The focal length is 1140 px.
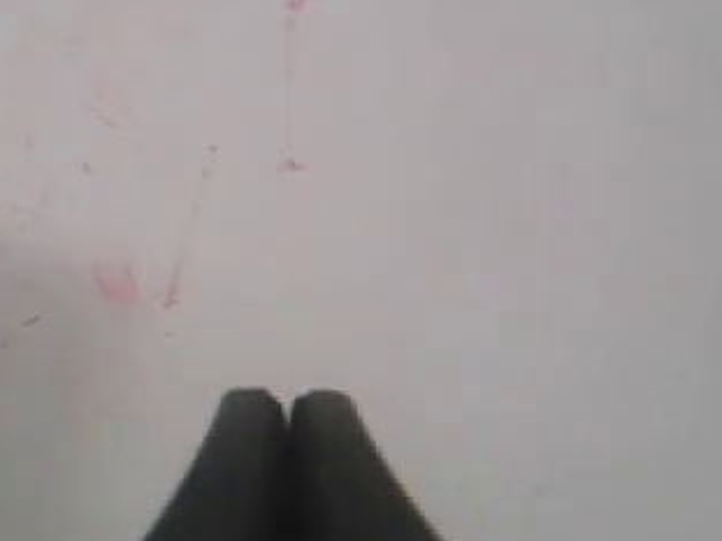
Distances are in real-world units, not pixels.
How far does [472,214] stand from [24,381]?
0.378 feet

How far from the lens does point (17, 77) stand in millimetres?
260

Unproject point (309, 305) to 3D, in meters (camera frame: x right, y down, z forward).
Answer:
(-0.012, 0.008, 0.273)

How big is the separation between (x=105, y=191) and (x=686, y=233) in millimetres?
136

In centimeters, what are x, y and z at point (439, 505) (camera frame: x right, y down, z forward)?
(1.9, 5.7, 28.4)

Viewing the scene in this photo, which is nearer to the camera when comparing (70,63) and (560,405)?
(70,63)

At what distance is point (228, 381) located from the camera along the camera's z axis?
277 mm

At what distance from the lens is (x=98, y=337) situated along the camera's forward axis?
27.3 centimetres

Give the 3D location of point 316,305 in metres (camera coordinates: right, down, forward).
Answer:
(-0.011, 0.008, 0.273)

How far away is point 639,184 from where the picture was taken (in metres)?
0.270

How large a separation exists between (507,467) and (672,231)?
68 millimetres

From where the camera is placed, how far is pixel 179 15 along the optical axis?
25.9 cm

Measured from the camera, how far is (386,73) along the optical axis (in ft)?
0.863

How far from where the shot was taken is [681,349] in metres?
0.278

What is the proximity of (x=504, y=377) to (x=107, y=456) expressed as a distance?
0.323 ft

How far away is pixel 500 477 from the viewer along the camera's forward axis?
0.283 m

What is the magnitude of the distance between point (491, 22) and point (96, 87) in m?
0.092

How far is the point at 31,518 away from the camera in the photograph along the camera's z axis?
0.282 meters

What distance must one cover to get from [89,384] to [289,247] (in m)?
0.059

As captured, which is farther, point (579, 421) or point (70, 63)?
point (579, 421)
